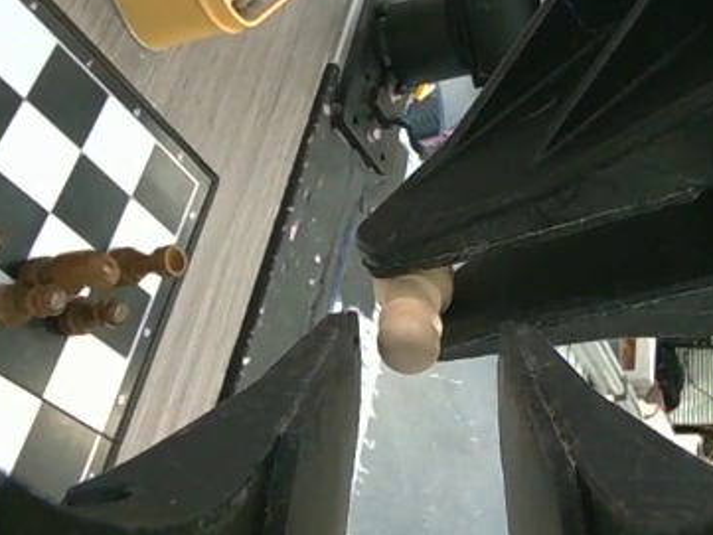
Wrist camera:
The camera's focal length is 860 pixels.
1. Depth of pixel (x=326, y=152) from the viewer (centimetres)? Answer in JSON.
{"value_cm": 55.7}
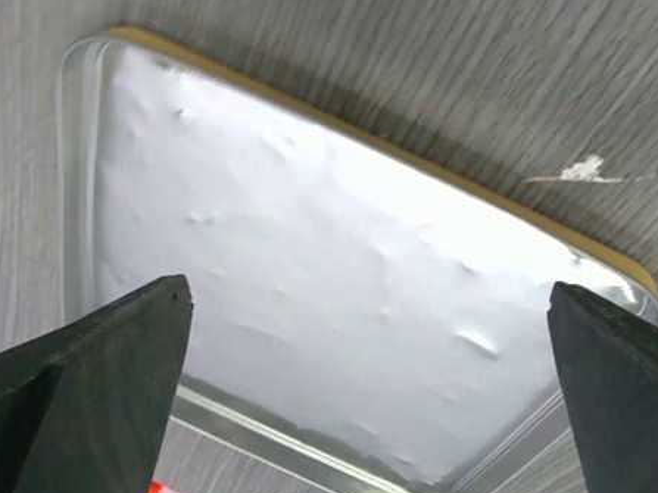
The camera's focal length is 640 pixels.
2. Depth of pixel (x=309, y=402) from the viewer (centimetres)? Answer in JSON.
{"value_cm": 27.0}
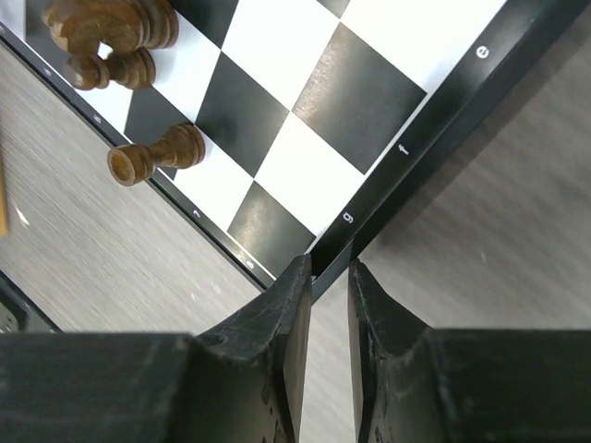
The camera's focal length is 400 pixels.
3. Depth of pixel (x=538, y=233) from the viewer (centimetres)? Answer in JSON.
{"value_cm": 11.7}
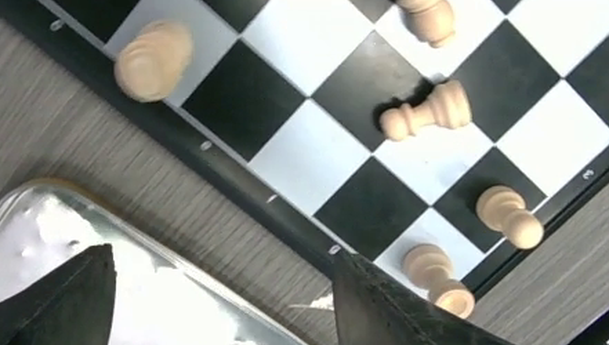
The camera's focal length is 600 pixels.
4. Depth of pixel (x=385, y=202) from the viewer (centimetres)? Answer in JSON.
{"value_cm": 22.6}
